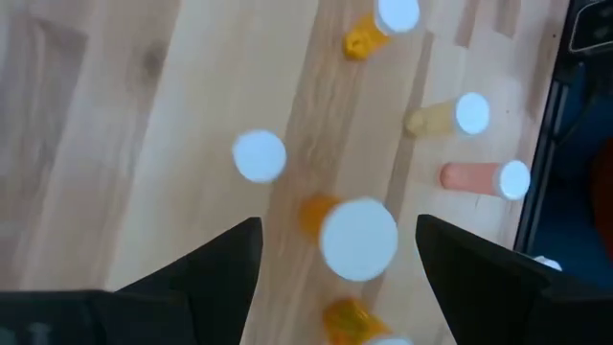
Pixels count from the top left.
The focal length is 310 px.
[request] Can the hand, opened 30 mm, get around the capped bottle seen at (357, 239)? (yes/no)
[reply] no
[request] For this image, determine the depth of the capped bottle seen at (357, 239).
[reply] 6.7 in
